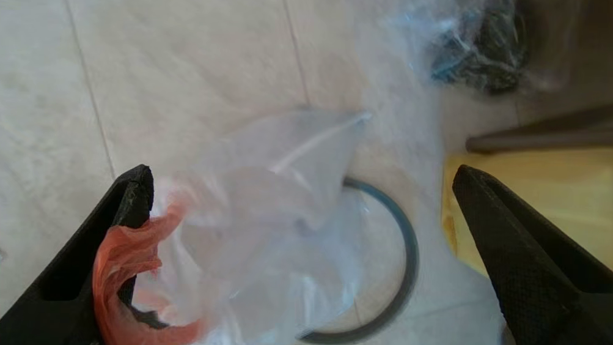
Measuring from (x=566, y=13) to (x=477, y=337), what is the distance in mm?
477

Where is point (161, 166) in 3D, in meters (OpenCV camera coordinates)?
(-0.215, -0.008, 0.566)

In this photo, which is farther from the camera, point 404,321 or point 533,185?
point 404,321

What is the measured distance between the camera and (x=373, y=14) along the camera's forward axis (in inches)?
23.70

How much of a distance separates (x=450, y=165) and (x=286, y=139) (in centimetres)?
24.3

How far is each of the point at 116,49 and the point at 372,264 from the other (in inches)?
19.48

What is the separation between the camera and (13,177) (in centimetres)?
54.1

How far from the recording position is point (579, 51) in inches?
21.99

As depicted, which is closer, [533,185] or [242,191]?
[533,185]

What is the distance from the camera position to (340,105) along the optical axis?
1.945 feet

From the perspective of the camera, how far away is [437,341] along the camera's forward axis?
619mm

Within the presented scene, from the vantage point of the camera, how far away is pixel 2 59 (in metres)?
0.543

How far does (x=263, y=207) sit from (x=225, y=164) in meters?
0.083

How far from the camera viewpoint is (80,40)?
557mm

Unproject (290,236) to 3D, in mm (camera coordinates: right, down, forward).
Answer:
(-25, 94, 573)

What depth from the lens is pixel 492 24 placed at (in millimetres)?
529

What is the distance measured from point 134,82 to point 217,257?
11.04 inches

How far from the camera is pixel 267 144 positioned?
0.581m

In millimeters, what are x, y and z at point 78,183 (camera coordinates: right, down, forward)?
(-334, 15, 551)

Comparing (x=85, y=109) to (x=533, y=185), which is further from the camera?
(x=85, y=109)

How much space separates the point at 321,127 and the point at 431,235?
0.770ft
